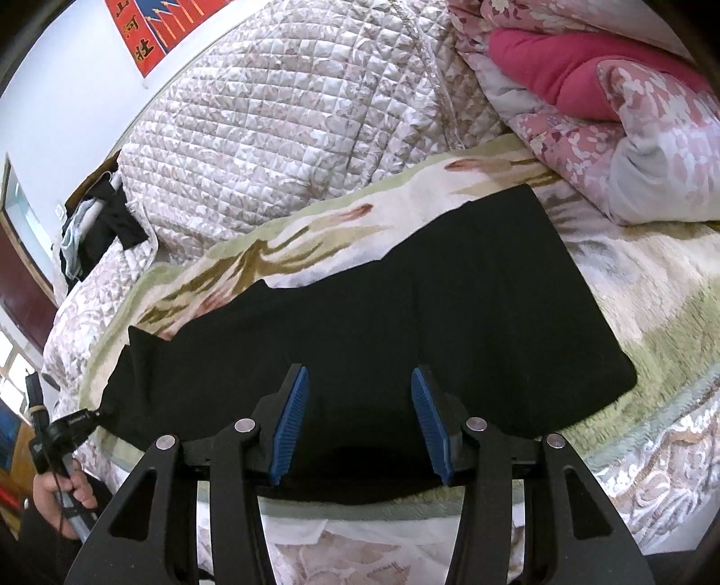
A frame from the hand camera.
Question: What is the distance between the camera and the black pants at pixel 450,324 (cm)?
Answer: 15.1 cm

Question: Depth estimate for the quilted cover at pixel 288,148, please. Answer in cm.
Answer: 46.7 cm

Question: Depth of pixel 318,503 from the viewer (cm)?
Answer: 13.9 cm

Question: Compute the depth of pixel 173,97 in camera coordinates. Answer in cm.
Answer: 41.8 cm

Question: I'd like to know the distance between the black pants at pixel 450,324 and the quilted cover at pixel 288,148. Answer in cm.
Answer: 48.1 cm

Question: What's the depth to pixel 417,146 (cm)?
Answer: 44.2 cm

